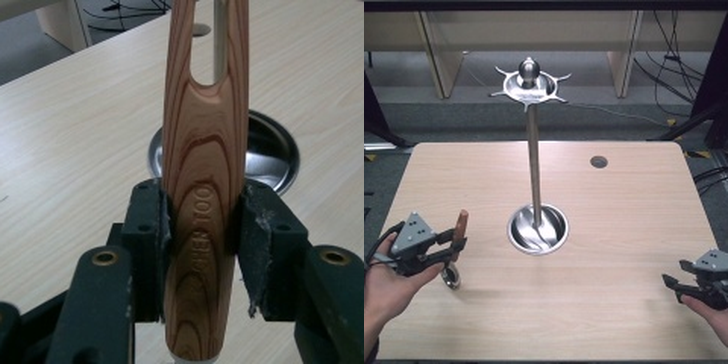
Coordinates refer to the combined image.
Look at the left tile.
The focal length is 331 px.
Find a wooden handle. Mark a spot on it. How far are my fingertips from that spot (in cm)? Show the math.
Where the fingertips would meet: at (201, 204), depth ≈ 11.4 cm
Wooden handle: at (205, 189), depth ≈ 9.3 cm
Ahead = object depth − fingertip depth = 9.3 − 11.4 = -2.1 cm
Right of the fingertips ≈ 0.0 cm
Down from the fingertips ≈ -0.6 cm
Straight-line distance = √(ahead² + right² + down²) = √((-2.1)² + 0.0² + (-0.6)²) = 2.2 cm
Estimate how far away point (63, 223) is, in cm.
29.1
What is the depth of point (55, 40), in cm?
160.0
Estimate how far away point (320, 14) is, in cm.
52.8
